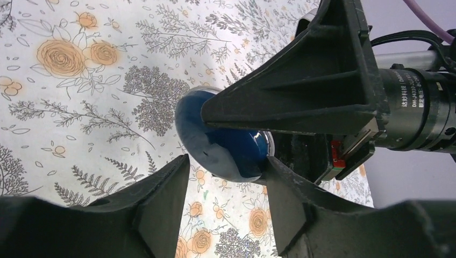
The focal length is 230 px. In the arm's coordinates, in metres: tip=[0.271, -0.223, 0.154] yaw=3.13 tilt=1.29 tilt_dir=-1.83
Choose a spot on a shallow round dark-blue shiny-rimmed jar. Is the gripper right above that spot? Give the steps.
Shallow round dark-blue shiny-rimmed jar: pixel (232, 151)
Where the gripper would land: (225, 160)
Gap right in the image ~ -0.011 m (measured parallel to the ground, though from here the point appears right of the landing spot)
Gap up in the image ~ 0.001 m
Image right, in the arm's axes = (cos(yaw), sin(yaw)) = (cos(3.13), sin(3.13)) = (-1.000, 0.012)
Image up, in the arm's axes = (-sin(yaw), cos(yaw)) = (-0.012, -1.000)
Move = gap right * image right + gap up * image up = -0.011 * (-1.000, 0.012) + 0.001 * (-0.012, -1.000) = (0.011, -0.001) m
Goal = tip + move = (0.271, -0.223) + (0.011, -0.001) = (0.282, -0.224) m
Length of the move = sqrt(0.011**2 + (-0.001)**2) = 0.011 m
Lined up (within 0.02 m)? 0.011 < 0.02, so yes
